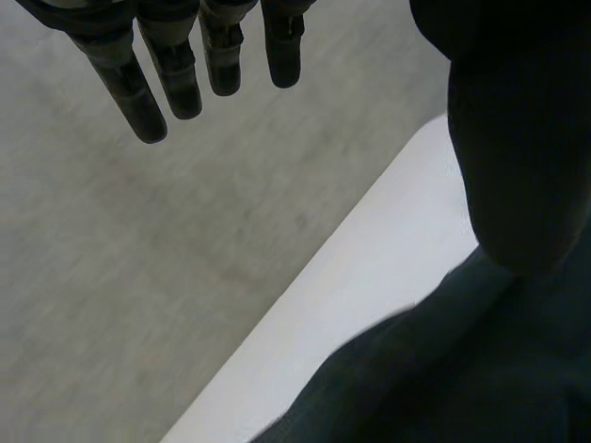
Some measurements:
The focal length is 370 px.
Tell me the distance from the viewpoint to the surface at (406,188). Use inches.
28.1
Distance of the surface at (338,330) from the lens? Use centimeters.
50.6
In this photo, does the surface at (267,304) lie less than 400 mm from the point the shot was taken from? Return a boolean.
false
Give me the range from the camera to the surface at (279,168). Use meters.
0.784
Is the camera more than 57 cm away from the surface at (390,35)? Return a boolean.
true
